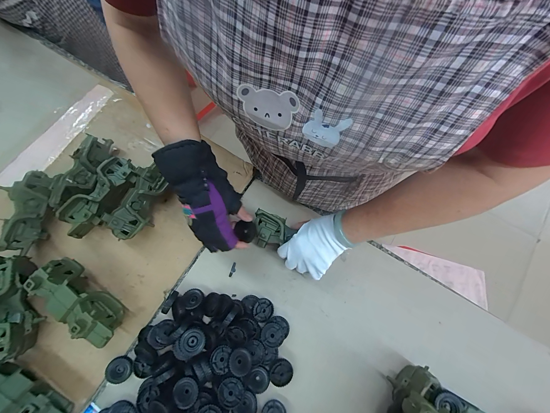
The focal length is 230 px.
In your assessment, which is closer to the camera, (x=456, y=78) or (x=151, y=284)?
(x=456, y=78)

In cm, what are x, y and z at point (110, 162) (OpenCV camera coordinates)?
(-35.5, -9.4, 50.7)

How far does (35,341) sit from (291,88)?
664 mm

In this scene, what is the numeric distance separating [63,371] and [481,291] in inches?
41.21

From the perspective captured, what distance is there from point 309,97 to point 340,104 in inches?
0.95

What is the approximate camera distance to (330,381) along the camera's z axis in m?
0.433

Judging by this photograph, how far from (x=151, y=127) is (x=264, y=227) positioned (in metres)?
0.416

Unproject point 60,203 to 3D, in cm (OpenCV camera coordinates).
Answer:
(-43.8, -0.6, 48.0)

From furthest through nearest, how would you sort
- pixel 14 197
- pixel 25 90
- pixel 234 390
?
pixel 25 90, pixel 14 197, pixel 234 390

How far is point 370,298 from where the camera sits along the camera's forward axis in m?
0.485

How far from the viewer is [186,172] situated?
0.345 meters

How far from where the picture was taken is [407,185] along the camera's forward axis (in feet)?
1.019

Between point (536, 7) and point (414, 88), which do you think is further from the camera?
point (414, 88)

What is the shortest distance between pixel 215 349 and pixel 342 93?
0.467 meters

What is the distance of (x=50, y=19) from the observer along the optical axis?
0.742m

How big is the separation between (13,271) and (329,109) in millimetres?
637

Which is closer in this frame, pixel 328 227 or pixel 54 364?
pixel 328 227

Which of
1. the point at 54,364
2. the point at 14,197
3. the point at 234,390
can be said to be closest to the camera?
the point at 234,390

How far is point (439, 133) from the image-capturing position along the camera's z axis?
0.166 meters

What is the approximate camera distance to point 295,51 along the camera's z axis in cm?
14.9

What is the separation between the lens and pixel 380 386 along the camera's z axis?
43.1 cm

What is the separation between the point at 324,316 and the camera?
47.3 cm

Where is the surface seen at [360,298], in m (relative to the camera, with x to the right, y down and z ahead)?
(0.177, 0.189, 0.483)
